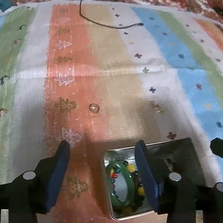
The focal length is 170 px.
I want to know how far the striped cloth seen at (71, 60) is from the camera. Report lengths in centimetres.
about 37.0 cm
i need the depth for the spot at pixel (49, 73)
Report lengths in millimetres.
about 337 mm
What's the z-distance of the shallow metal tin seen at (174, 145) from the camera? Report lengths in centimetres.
about 24.2 cm
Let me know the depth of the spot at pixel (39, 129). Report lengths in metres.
about 0.265 m
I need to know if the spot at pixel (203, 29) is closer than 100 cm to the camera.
yes
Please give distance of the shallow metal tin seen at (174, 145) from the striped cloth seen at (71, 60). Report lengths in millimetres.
about 287 mm
